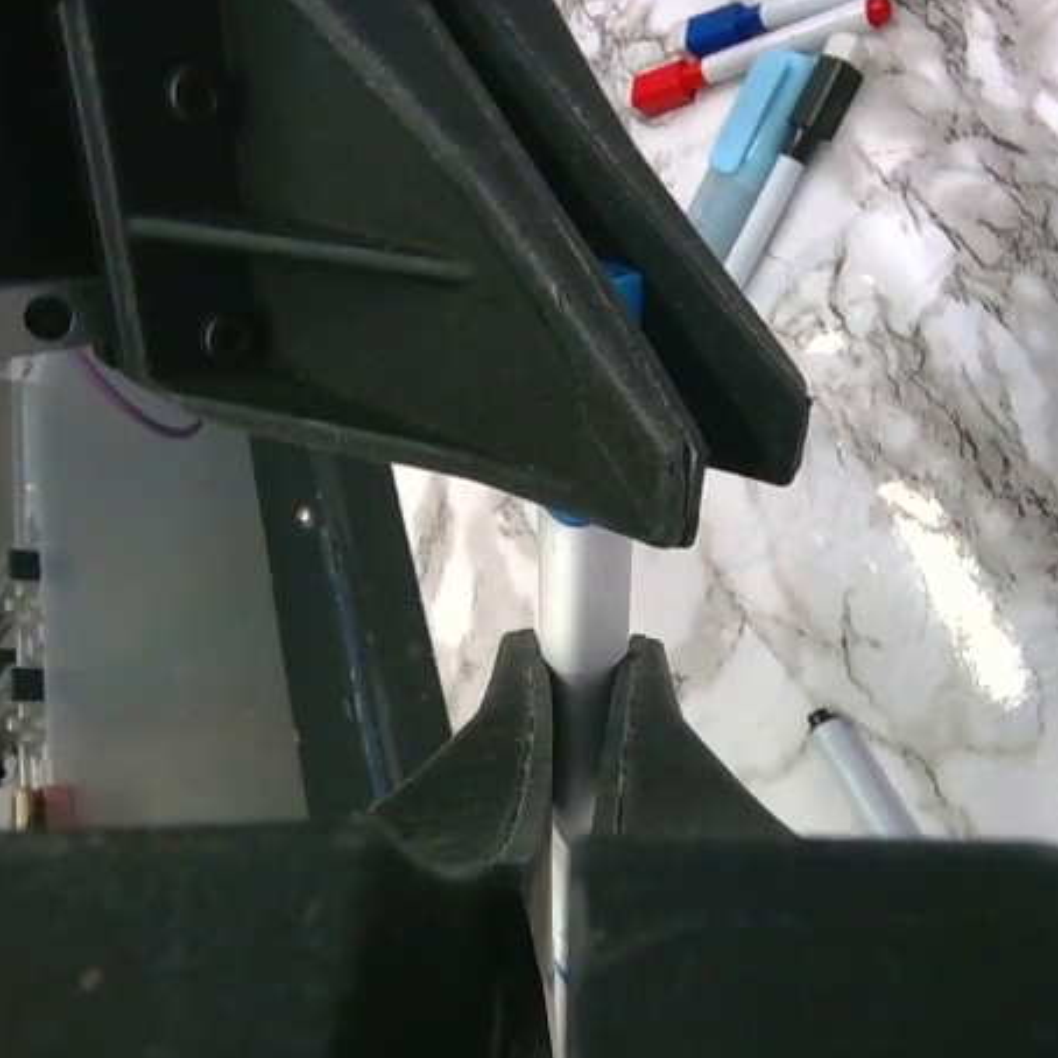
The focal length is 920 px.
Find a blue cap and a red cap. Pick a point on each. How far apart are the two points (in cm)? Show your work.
Blue cap: pixel (716, 29), depth ≈ 33.1 cm
Red cap: pixel (665, 87), depth ≈ 34.7 cm
Gap in the image plane ≈ 2.3 cm
Depth gap = 34.7 - 33.1 = 1.6 cm
Total distance = sqrt(gap in the image plane^2 + depth gap^2) = sqrt(2.3^2 + 1.6^2) = 2.8 cm
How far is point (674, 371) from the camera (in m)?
0.107
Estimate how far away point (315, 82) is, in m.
0.106
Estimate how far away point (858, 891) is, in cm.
3.2
